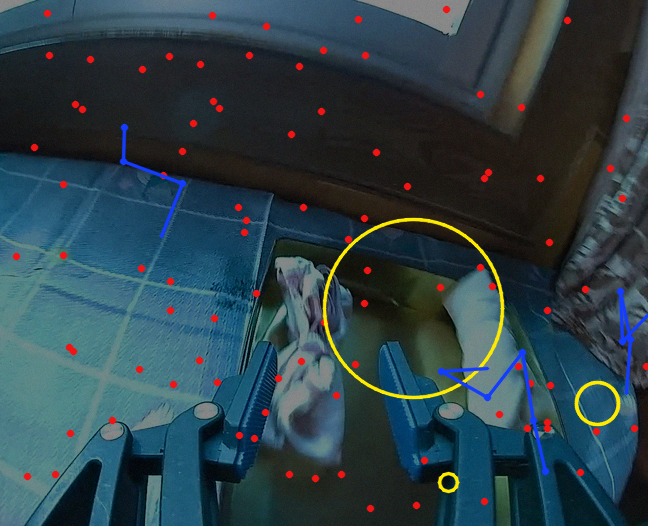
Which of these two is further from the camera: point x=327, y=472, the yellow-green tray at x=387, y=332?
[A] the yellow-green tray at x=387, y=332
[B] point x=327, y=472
[A] the yellow-green tray at x=387, y=332

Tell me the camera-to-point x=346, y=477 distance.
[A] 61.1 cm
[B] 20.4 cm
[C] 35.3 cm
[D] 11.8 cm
[B] 20.4 cm

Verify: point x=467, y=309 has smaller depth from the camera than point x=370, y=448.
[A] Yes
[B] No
[B] No

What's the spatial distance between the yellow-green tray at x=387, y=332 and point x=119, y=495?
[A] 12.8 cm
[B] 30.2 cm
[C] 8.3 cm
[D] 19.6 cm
[B] 30.2 cm

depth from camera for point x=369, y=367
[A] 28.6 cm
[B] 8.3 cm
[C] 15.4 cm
[A] 28.6 cm

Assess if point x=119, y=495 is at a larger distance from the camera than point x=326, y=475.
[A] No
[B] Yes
[A] No

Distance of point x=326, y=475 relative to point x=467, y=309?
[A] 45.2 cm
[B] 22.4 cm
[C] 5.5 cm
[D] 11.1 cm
[B] 22.4 cm

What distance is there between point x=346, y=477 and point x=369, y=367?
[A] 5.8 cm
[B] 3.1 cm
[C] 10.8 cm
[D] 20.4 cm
[C] 10.8 cm

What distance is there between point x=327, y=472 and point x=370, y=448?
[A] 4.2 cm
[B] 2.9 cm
[A] 4.2 cm

